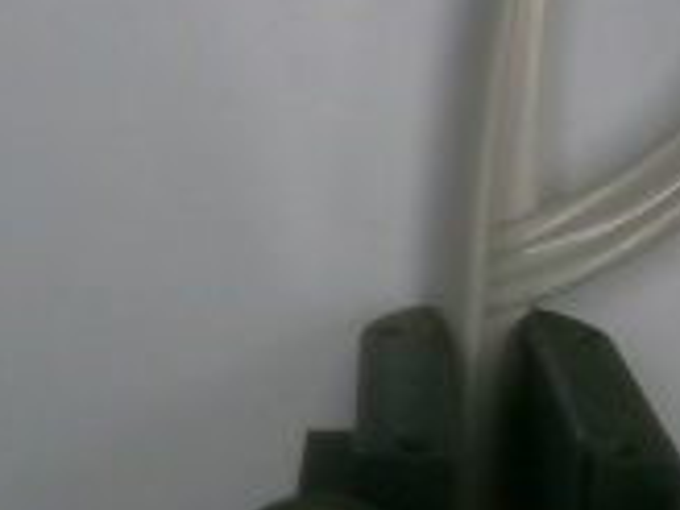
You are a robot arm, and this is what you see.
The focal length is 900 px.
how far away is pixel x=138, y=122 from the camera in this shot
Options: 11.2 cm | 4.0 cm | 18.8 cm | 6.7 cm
11.2 cm
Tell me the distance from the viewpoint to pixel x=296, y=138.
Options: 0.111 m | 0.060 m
0.111 m
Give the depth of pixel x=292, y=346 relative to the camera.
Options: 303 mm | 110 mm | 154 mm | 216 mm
110 mm
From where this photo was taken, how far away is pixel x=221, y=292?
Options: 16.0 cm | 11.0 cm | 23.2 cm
11.0 cm
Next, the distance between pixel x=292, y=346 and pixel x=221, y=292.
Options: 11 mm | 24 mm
11 mm
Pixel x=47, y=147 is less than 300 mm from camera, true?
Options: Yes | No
Yes
